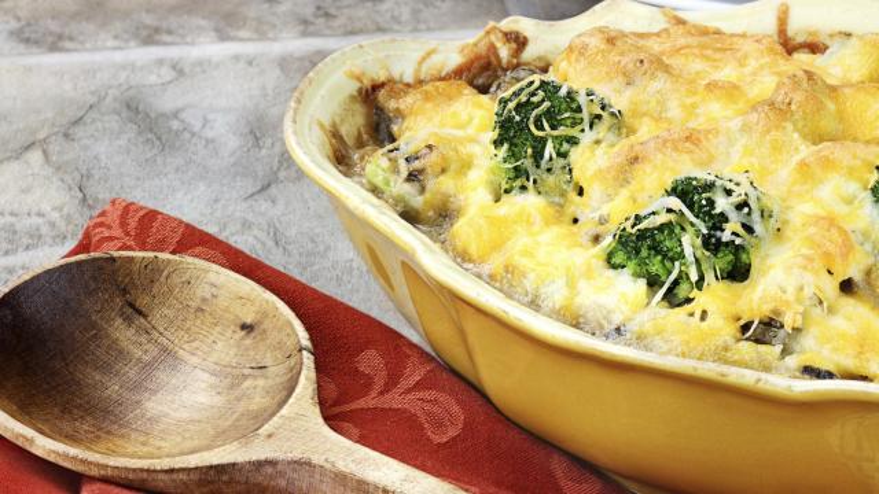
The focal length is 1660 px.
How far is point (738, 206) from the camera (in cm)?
46.8
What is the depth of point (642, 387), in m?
0.44
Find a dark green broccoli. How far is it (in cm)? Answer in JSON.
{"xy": [691, 236], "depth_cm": 46.3}
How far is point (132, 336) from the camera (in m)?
0.52
